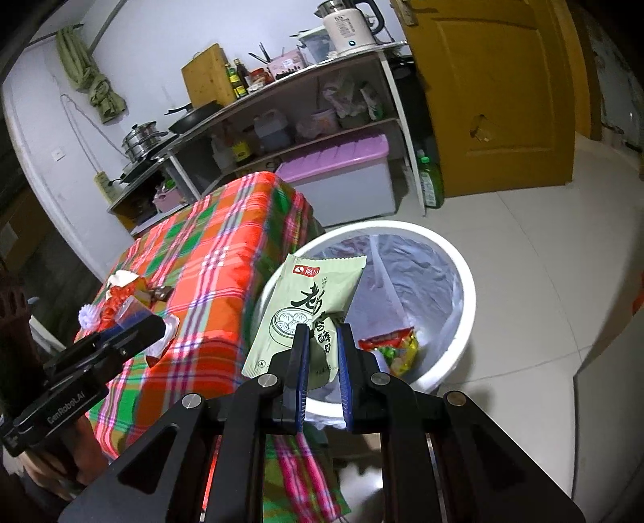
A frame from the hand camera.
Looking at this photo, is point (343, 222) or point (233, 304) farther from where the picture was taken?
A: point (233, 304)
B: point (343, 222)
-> B: point (343, 222)
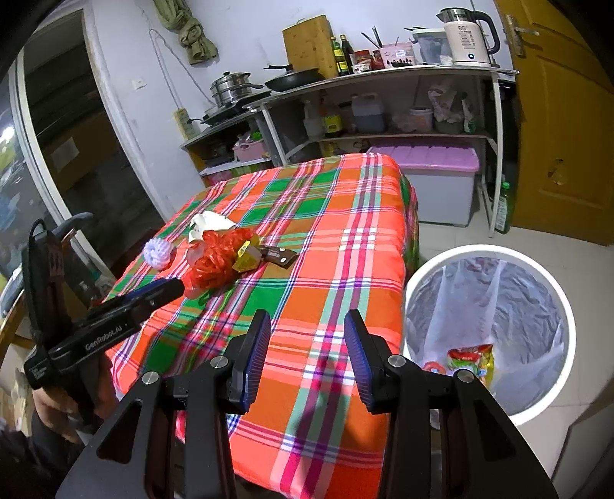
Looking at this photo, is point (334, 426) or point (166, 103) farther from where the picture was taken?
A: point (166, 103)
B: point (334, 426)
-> A: point (166, 103)
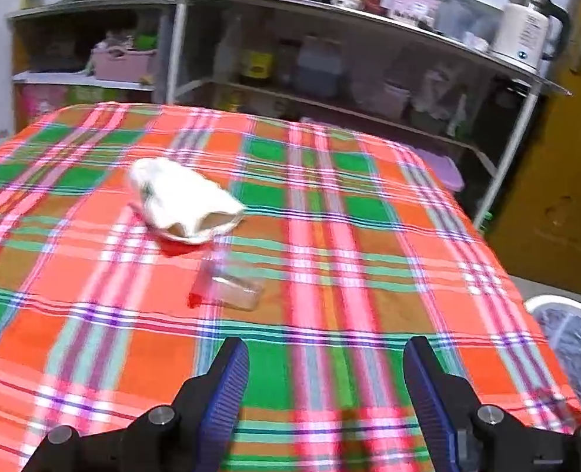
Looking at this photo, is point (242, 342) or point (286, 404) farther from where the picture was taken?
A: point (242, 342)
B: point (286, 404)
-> B: point (286, 404)
